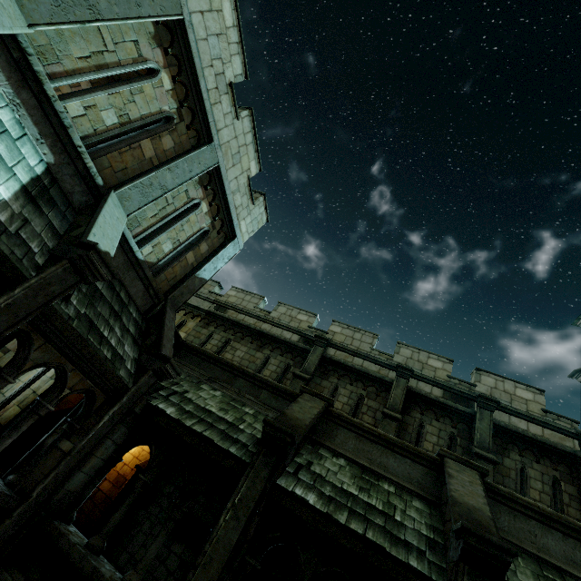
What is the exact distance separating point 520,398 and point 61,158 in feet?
48.9

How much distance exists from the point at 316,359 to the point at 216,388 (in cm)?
522

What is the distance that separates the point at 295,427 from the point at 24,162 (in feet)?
22.0

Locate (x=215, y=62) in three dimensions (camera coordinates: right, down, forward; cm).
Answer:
(-196, -598, 761)

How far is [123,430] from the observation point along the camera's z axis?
6340 mm

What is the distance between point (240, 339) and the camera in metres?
13.7

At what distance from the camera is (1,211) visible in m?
3.98

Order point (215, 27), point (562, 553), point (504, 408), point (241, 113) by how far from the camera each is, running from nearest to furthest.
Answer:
point (562, 553) < point (215, 27) < point (241, 113) < point (504, 408)

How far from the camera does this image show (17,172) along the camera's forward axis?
4.40 meters

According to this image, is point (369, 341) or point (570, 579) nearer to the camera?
point (570, 579)

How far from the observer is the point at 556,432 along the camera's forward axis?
31.3 ft

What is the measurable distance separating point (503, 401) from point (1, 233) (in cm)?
1405

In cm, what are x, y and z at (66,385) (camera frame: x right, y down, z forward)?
(-418, 177, 543)

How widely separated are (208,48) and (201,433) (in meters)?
9.17

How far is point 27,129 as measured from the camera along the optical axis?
488 centimetres

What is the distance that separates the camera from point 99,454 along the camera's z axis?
5961mm

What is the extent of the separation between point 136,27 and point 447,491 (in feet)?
37.1

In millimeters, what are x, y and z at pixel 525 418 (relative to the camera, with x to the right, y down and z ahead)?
(7996, 4346, 9898)

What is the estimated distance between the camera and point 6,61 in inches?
175

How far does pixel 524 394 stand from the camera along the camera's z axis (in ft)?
34.6

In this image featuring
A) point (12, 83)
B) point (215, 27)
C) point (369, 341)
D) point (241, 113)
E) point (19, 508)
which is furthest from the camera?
point (369, 341)

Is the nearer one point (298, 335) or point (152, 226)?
point (152, 226)

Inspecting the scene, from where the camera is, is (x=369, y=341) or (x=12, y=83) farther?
(x=369, y=341)
